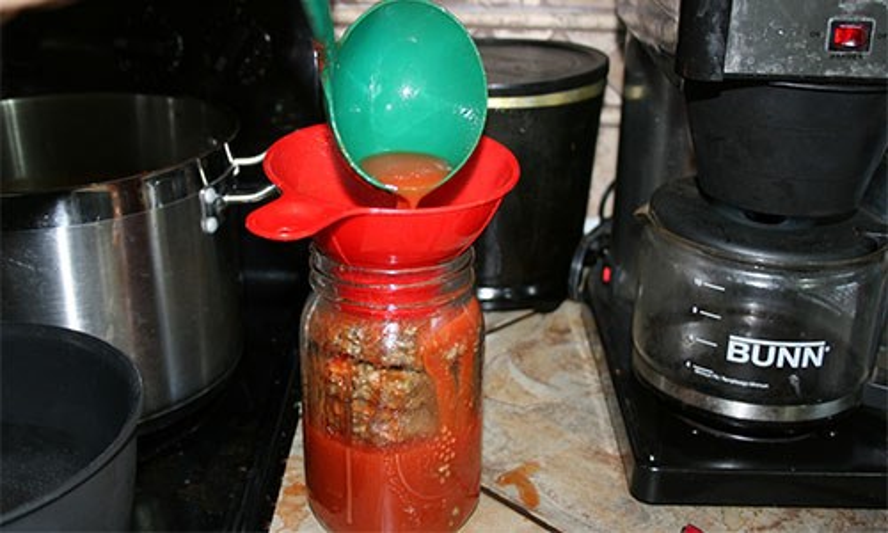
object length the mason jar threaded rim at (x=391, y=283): 8.8 cm.
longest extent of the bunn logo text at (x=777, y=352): 5.8 cm.
